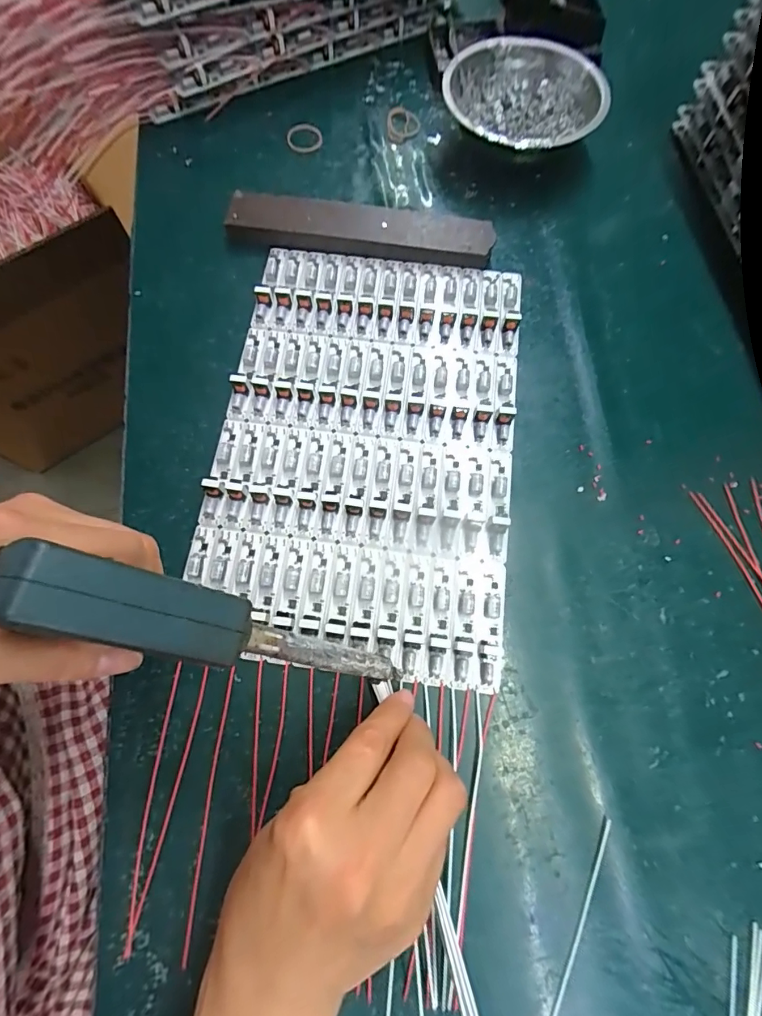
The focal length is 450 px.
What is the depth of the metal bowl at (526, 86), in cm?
36.0
